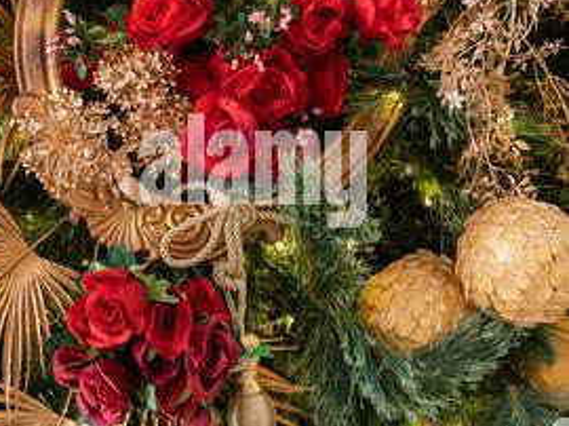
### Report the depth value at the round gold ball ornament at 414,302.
Its depth is about 1.5 meters.

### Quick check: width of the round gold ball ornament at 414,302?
Just about 0.1 meters.

